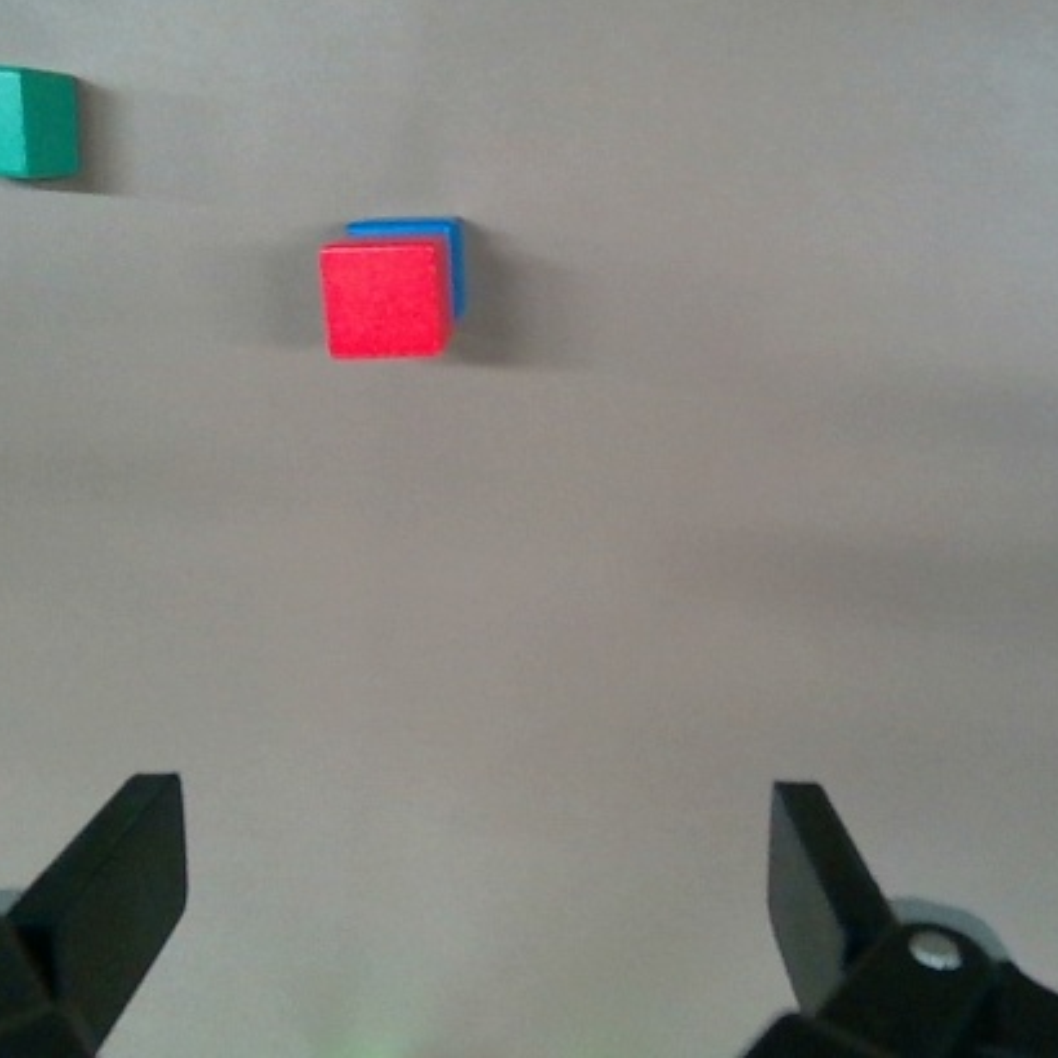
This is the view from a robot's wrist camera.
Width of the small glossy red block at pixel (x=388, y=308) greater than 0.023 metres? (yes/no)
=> Yes.
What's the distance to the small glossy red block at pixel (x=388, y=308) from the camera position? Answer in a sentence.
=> Measured from the camera, the small glossy red block at pixel (x=388, y=308) is 0.426 metres away.
